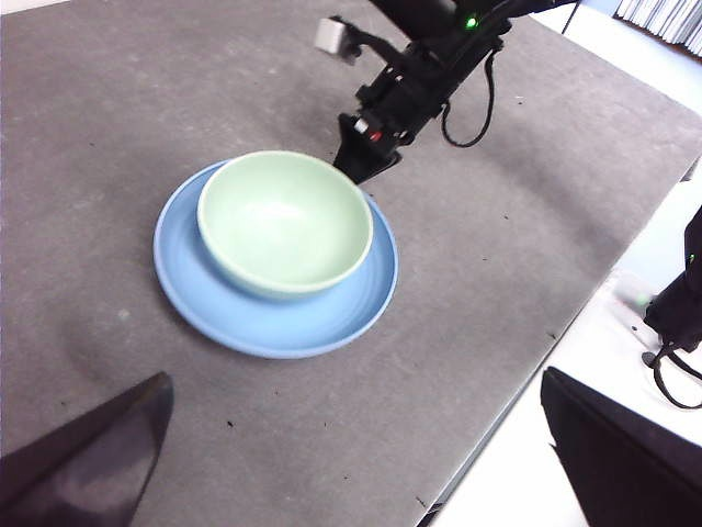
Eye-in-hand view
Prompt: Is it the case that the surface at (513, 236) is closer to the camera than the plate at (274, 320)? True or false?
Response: false

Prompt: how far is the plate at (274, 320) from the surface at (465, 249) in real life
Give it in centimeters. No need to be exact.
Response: 24 cm

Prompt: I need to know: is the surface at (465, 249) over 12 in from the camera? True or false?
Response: true

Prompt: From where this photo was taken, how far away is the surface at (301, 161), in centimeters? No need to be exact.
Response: 46 cm

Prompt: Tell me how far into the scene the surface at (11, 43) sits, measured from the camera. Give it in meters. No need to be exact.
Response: 0.61 m

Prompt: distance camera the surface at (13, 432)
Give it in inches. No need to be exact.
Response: 14 in

